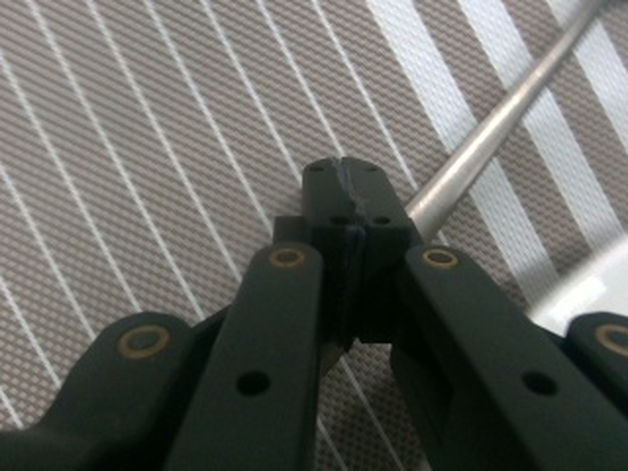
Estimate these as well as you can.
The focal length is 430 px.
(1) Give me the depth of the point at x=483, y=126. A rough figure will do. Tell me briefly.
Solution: That's 11 centimetres.
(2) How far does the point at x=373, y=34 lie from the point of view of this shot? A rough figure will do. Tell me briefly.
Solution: The point at x=373, y=34 sits about 11 centimetres away.
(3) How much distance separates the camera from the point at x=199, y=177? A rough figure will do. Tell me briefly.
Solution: Roughly 10 centimetres from the viewpoint.
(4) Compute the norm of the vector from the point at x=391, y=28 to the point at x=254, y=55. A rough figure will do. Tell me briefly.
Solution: Roughly 4 centimetres.
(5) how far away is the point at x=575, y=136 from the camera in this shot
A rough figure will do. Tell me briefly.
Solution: The depth is 11 centimetres.
